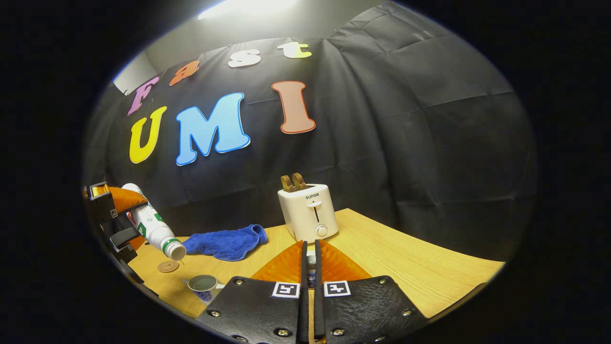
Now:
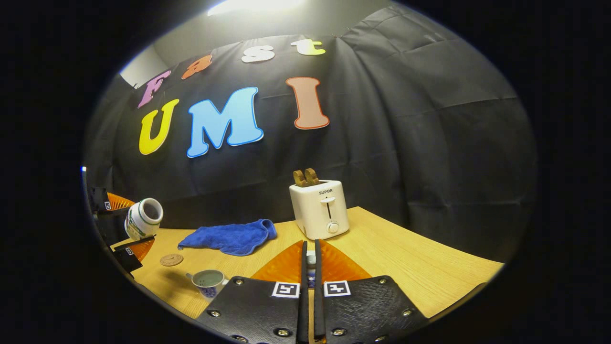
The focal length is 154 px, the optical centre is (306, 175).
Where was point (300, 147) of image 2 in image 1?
[288, 152]
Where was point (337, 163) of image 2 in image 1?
[325, 166]
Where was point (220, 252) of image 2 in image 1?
[213, 257]
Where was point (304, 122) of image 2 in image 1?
[290, 126]
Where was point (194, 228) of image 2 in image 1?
[187, 235]
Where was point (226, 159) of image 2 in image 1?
[214, 166]
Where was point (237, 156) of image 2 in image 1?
[225, 163]
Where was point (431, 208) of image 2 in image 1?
[420, 207]
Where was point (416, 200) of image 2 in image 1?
[404, 200]
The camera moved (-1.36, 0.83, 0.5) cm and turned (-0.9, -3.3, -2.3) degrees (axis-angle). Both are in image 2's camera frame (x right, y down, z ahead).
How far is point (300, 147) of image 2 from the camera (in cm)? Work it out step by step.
In image 1: (288, 152)
Lens distortion: small
With the camera's turn undone = (288, 152) rotated by (0.9, 3.3, 2.3) degrees = (298, 149)
Disparity in x = 298 − 300 = -2 px, too small to triangulate
Depth ≈ 62.9 cm
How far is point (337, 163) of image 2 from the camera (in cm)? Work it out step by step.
In image 1: (325, 166)
Lens distortion: small
With the camera's turn undone = (325, 166) rotated by (0.9, 3.3, 2.3) degrees = (335, 164)
Disparity in x = 335 − 337 = -2 px, too small to triangulate
Depth ≈ 66.3 cm
